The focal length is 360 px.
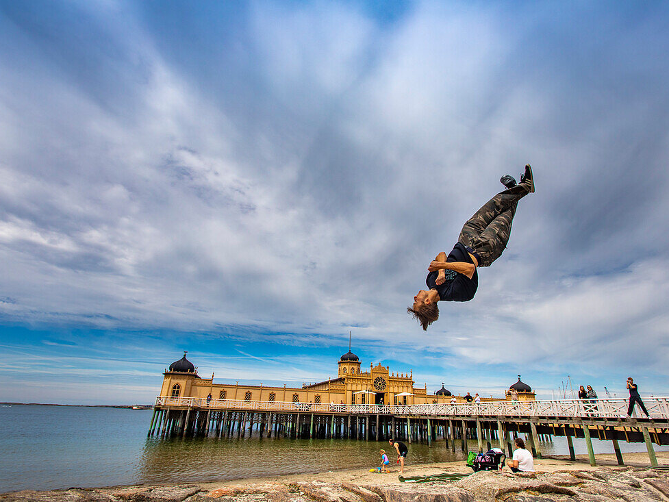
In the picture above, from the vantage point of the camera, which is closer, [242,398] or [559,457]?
[559,457]

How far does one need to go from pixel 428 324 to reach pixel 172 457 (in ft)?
68.3

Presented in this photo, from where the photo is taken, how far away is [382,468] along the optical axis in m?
13.4

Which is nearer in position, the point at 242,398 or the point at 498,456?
the point at 498,456

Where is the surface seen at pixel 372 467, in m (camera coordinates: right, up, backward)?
(1.74, -9.90, -16.25)

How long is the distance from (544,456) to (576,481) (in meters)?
15.8

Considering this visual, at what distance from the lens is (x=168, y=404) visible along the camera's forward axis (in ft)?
98.0

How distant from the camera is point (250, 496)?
4.82 m

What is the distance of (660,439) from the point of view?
11.3m

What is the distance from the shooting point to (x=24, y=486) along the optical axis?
13.0 meters

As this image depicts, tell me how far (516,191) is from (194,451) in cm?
2392

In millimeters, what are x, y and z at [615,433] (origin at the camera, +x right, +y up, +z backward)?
(10315, -6723, -12819)

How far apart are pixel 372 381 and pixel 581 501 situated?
114 ft

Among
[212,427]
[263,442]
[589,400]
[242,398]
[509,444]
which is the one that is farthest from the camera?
[212,427]

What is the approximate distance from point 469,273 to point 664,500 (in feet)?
18.5

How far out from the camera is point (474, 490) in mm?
5161

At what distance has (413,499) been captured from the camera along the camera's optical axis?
186 inches

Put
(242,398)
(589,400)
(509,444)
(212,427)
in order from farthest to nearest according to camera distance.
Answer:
(212,427)
(242,398)
(509,444)
(589,400)

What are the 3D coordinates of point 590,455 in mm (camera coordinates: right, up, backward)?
(9756, -7820, -13347)

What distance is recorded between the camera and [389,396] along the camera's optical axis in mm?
38451

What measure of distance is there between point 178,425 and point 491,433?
2900cm

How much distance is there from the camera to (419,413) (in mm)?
28570
